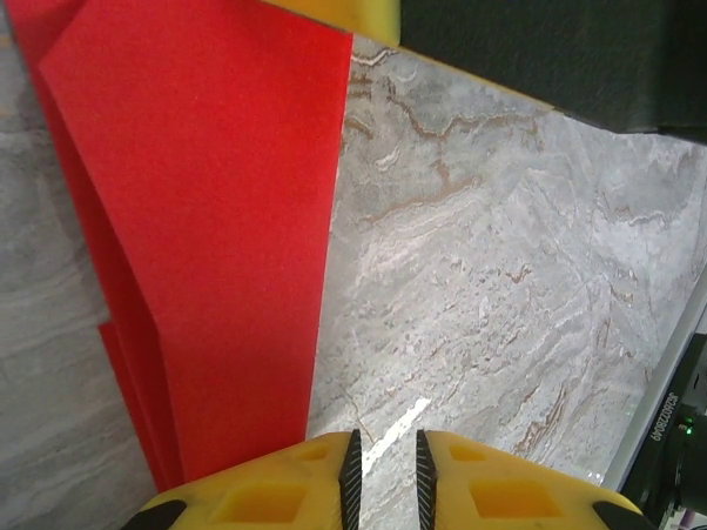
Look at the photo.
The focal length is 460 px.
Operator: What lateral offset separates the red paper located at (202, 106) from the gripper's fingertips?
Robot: 3 centimetres left.
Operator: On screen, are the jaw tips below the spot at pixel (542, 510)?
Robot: No.
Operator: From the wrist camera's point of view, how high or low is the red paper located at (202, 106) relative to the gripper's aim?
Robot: It's 7 centimetres up.
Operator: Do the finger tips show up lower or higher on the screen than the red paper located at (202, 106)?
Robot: The finger tips are lower in the photo.
